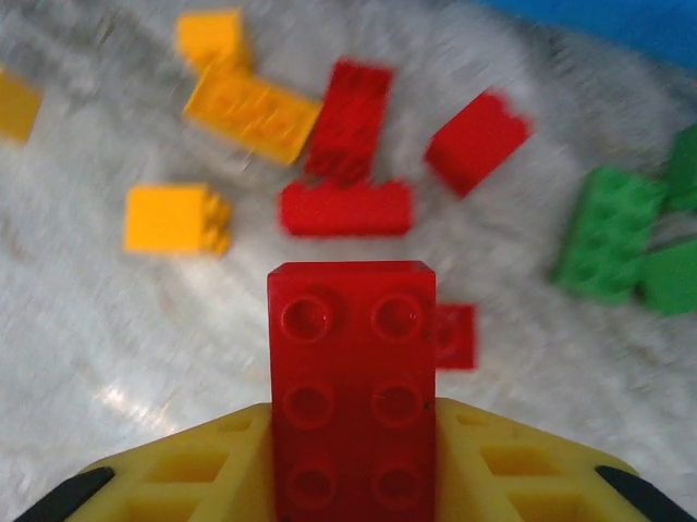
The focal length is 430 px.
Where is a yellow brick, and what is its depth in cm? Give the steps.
Position in the image: (170, 218)
Edge pixels: (125, 217), (228, 220)
Span in pixels = √((228 - 125)² + (220 - 217)²) = 103 px
Real span ≈ 4.9 cm
Distance from the camera = focal length · real span / span in pixels = 430 · 4.9 / 103 = 20.5 cm
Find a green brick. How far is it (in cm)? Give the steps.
Position in the image: (599, 266)
Edge pixels: (589, 297), (629, 173)
Span in pixels = √((629 - 589)² + (297 - 173)²) = 130 px
Real span ≈ 6.5 cm
Distance from the camera = focal length · real span / span in pixels = 430 · 6.5 / 130 = 21.5 cm
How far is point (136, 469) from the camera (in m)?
0.064
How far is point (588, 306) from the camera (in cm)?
22.1
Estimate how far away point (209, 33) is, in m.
0.213
